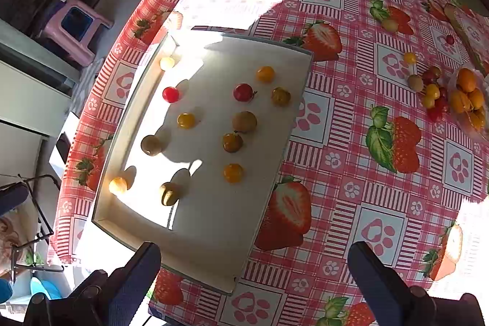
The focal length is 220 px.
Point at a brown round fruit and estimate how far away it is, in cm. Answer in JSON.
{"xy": [243, 122], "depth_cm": 23.6}
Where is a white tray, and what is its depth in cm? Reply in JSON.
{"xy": [203, 236], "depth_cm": 25.1}
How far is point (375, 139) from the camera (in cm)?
24.2
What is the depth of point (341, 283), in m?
0.231
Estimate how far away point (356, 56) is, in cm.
25.4
